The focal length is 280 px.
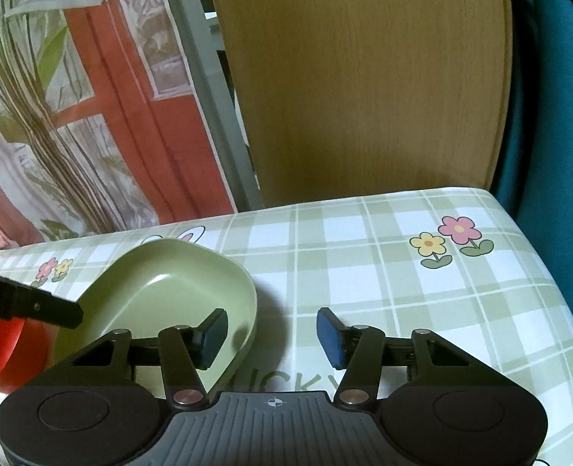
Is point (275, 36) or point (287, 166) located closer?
point (275, 36)

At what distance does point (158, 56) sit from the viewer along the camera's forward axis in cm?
19.5

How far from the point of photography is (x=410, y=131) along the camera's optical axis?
246mm

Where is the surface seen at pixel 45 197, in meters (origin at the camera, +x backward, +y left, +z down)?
(-0.304, 0.356, -0.059)

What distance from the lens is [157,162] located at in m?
0.269

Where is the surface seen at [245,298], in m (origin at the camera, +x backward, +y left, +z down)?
(-0.165, 0.024, 0.039)

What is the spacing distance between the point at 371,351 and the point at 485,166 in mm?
289

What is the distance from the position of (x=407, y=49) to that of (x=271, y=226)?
207 millimetres

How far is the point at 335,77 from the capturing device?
0.722 feet

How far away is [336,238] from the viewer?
0.756 ft

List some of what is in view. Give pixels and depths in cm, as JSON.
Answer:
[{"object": "rounded-square green plastic plate", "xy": [160, 289], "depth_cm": 18.8}]

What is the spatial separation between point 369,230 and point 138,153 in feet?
0.792

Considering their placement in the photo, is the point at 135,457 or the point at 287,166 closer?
the point at 135,457

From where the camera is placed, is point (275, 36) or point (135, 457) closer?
point (135, 457)

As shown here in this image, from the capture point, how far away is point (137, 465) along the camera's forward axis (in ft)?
0.100

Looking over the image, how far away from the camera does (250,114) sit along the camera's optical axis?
251 millimetres

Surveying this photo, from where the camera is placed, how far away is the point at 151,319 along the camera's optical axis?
17.1 centimetres

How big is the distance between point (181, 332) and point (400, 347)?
74 millimetres
